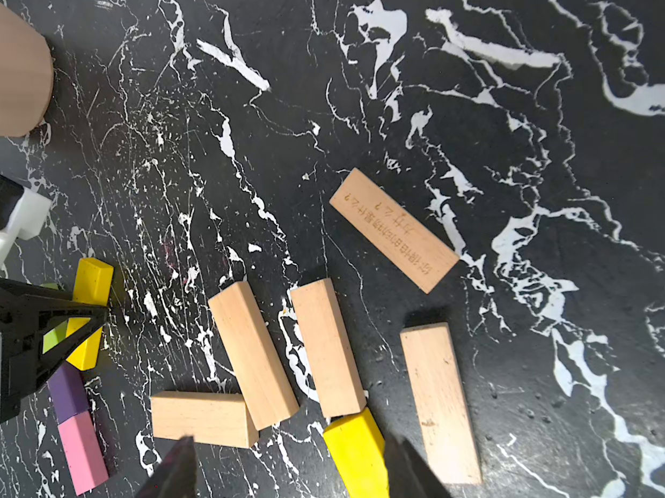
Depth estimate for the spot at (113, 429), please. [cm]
30.4
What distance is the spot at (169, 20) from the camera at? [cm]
28.6
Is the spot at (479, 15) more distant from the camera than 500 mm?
no
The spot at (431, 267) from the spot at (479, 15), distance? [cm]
13.1
